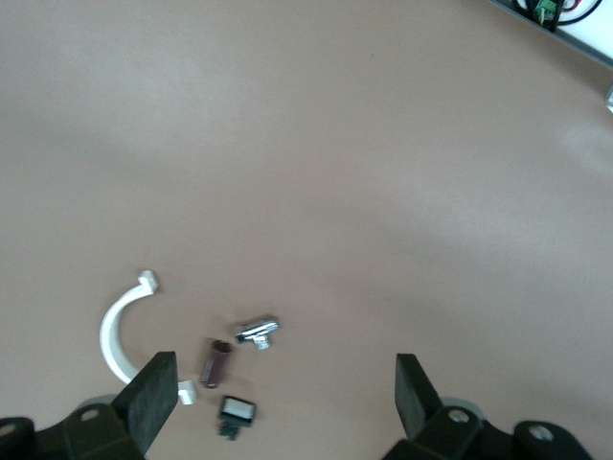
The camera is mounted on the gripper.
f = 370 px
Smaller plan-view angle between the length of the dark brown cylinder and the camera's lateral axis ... 70°
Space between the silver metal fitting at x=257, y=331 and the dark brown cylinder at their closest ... 14 mm
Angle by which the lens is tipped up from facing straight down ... 12°
